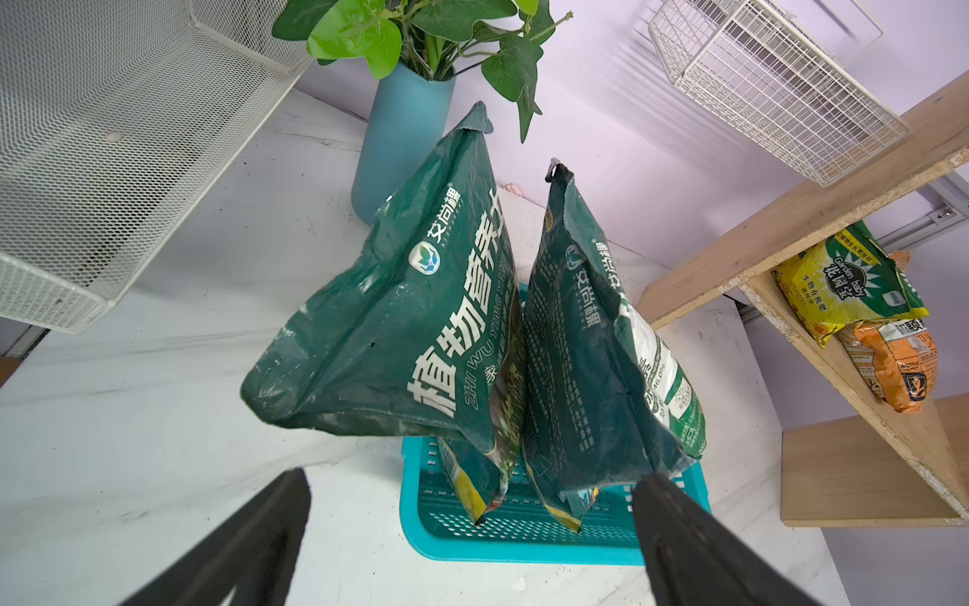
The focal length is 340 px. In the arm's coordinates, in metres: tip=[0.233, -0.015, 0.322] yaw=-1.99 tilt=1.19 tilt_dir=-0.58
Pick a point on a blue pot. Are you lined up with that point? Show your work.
Blue pot: at (409, 114)
Where the gripper would land if lowered straight down: (353, 564)
Offset right in the picture ≈ -0.047 m, after correcting for the viewing angle (in raw pixels, the point is right of the landing spot)
Offset up in the picture ≈ 0.341 m
Picture right, in the arm's axes = (cos(yaw), sin(yaw)) = (cos(-1.99), sin(-1.99)) = (-0.407, -0.913)
Picture up, in the arm's axes = (-sin(yaw), cos(yaw)) = (0.913, -0.407)
Move = offset right · picture right + offset up · picture up = -0.047 · (-0.407, -0.913) + 0.341 · (0.913, -0.407) = (0.330, -0.096) m
New position = tip + move = (0.233, -0.015) + (0.330, -0.096) = (0.563, -0.111) m
Distance to move = √(0.330² + (-0.096)²) = 0.344 m
Lined up (within 0.02 m)? 0.344 ≥ 0.02, so no
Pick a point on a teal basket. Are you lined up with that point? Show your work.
Teal basket: at (516, 535)
Where the gripper would land if lowered straight down: (353, 564)
Offset right in the picture ≈ 0.123 m
Offset up in the picture ≈ 0.016 m
Picture right, in the arm's axes = (cos(yaw), sin(yaw)) = (cos(-1.99), sin(-1.99)) = (-0.407, -0.913)
Picture up, in the arm's axes = (-sin(yaw), cos(yaw)) = (0.913, -0.407)
Move = offset right · picture right + offset up · picture up = 0.123 · (-0.407, -0.913) + 0.016 · (0.913, -0.407) = (-0.035, -0.119) m
New position = tip + move = (0.233, -0.015) + (-0.035, -0.119) = (0.198, -0.134) m
Distance to move = √((-0.035)² + (-0.119)²) = 0.124 m
Lined up (within 0.02 m)? 0.124 ≥ 0.02, so no
